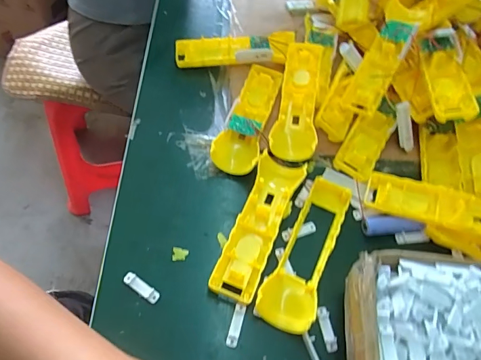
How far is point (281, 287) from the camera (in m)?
0.378
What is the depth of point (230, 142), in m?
0.460
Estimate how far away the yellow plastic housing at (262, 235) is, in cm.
40.1
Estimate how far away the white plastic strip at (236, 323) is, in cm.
35.1
